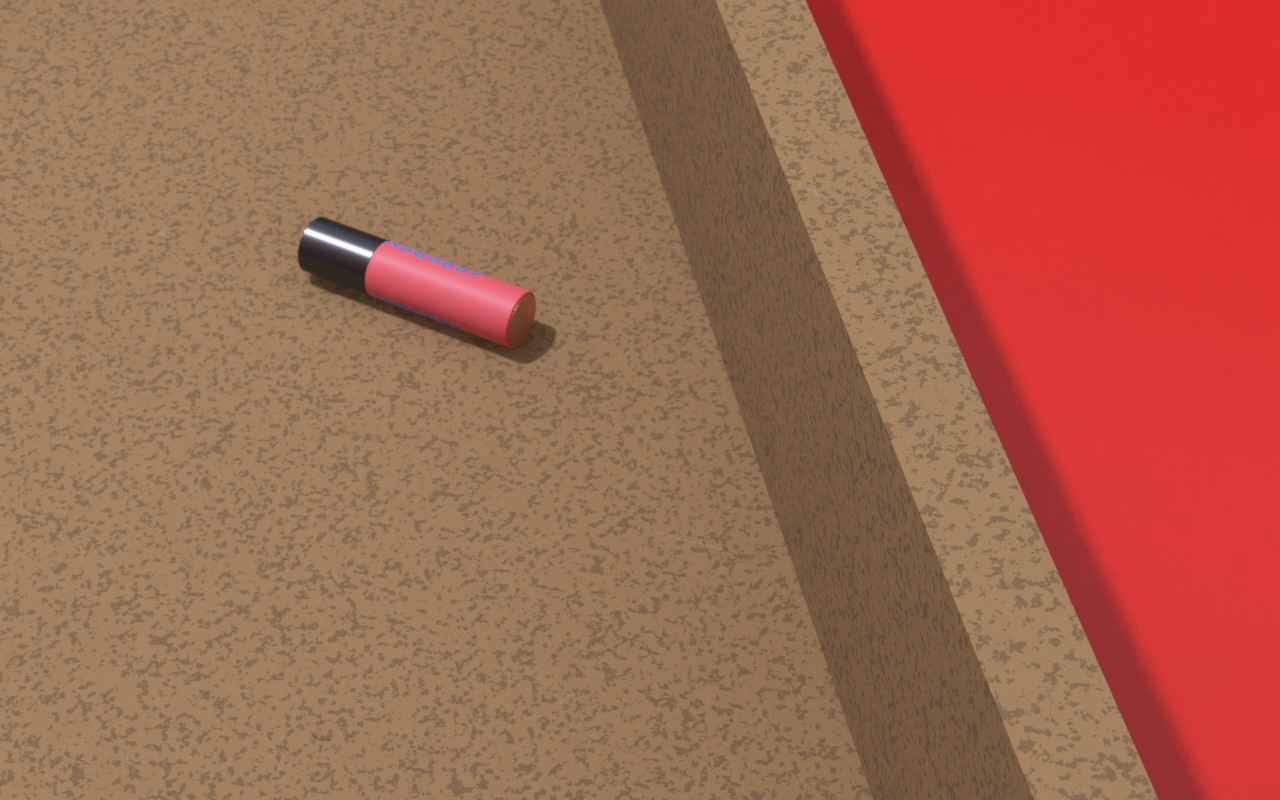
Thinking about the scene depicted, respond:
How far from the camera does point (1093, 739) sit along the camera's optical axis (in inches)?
10.91

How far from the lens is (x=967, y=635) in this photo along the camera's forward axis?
0.288 m

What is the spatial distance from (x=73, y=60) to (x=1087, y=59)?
0.204m

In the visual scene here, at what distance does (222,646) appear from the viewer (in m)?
0.380

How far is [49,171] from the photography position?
46.1 centimetres

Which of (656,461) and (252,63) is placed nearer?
(656,461)

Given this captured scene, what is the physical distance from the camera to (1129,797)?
27.2cm

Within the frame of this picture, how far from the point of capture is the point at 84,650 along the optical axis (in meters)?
0.380

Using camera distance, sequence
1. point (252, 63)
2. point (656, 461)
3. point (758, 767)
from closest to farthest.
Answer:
point (758, 767), point (656, 461), point (252, 63)

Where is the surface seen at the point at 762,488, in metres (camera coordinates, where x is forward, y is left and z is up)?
(0.401, -0.020, -0.015)

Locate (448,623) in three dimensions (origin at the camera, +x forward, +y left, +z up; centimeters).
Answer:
(38.3, 3.0, -3.5)

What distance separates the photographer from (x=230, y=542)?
1.296ft

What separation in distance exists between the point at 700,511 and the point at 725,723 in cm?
4.3

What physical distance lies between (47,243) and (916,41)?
0.177m

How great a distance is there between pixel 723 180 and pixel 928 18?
118 millimetres

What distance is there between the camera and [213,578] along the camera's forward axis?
39.0 cm

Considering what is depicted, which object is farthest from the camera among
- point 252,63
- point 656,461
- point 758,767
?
point 252,63

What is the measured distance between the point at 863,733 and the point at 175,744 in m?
0.104

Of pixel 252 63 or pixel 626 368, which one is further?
pixel 252 63

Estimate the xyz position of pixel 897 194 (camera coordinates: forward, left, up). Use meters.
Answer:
(0.457, -0.049, 0.039)

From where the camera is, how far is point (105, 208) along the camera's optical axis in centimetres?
45.3

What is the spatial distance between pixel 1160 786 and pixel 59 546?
0.180 meters
